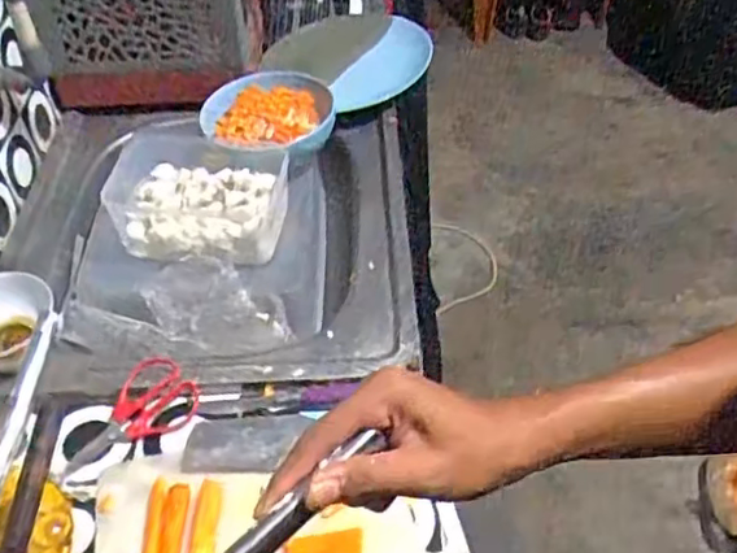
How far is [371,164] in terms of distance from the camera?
1073 millimetres

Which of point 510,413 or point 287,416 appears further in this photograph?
point 287,416

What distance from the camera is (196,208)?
36.23 inches

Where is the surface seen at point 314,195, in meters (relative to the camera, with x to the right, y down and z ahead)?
(-0.069, -0.104, 0.982)

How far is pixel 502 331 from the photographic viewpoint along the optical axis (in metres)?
2.107

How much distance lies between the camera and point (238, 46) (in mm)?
1168

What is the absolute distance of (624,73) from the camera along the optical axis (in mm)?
2715

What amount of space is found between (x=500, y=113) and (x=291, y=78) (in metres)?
1.626

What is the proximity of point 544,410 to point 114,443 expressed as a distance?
508mm

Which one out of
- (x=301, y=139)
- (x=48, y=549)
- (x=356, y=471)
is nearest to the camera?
(x=356, y=471)

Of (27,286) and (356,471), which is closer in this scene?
(356,471)

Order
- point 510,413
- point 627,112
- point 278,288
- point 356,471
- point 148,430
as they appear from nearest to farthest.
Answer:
point 356,471 → point 510,413 → point 148,430 → point 278,288 → point 627,112

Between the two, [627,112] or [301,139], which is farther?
[627,112]

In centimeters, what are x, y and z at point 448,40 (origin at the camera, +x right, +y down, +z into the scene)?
(25.3, -74.5, 242.2)

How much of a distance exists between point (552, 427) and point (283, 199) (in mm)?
593

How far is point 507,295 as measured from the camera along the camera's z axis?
2112 millimetres

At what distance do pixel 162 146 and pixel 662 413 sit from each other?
2.330 feet

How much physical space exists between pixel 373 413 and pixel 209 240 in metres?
0.546

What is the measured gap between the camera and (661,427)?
42.8 cm

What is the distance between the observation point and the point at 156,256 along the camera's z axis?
901 mm

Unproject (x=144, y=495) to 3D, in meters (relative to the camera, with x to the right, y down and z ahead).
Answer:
(-0.219, 0.214, 0.751)

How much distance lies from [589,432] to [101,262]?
0.631m

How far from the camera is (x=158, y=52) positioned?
1134mm
